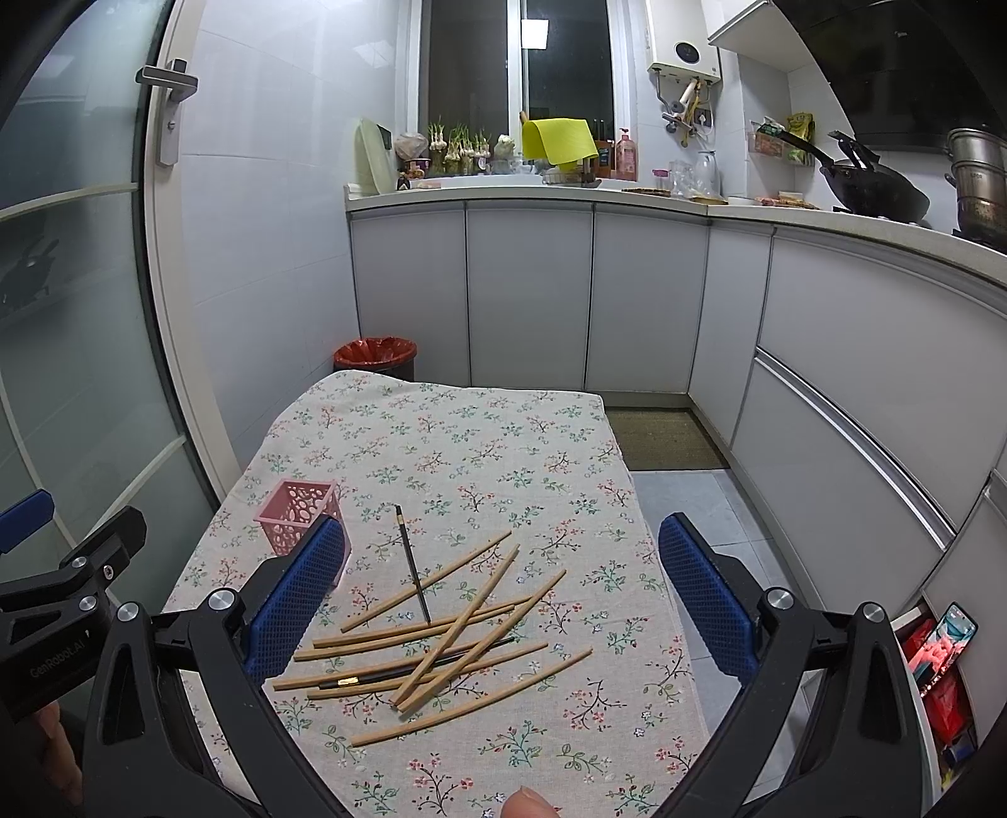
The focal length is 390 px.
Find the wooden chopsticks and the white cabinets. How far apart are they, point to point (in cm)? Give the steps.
Wooden chopsticks: at (448, 634), depth ≈ 32.6 cm
White cabinets: at (529, 296), depth ≈ 120.4 cm
Difference across the image ≈ 59.6 cm
Depth difference = 120.4 - 32.6 = 87.8 cm
Distance = sqrt(difference across the image^2 + depth difference^2) = sqrt(59.6^2 + 87.8^2) = 106.1 cm
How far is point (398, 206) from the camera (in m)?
1.084
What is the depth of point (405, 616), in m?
0.352
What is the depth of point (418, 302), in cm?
123.4
